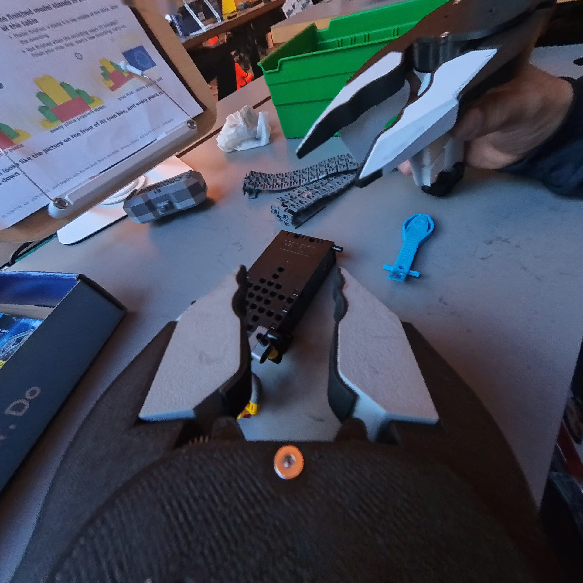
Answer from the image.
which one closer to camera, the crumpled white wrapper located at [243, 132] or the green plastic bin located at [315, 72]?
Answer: the green plastic bin
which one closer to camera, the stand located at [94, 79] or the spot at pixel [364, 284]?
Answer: the spot at pixel [364, 284]
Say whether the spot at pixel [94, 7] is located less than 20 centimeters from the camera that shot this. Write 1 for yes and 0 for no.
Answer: 0
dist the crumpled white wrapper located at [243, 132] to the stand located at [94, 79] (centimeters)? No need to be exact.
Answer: 20 centimeters
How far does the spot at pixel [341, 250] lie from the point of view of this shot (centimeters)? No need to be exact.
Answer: 21 centimeters
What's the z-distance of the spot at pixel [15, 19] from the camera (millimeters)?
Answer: 247 millimeters
